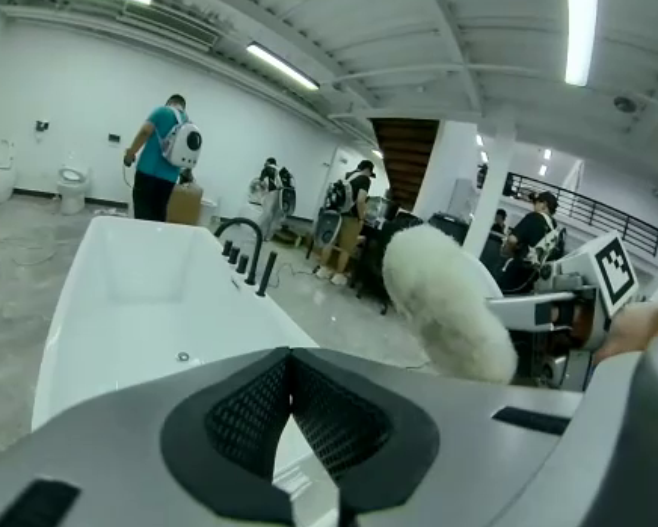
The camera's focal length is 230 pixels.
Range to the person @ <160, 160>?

Around 5.2 feet.

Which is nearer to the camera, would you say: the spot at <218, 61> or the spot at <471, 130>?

The spot at <218, 61>.

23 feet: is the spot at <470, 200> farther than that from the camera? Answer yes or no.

No.

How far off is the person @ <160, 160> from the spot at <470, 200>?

Around 15.8 feet.

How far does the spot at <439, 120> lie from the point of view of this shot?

Around 9.9 feet.

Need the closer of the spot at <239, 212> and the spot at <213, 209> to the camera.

The spot at <213, 209>.

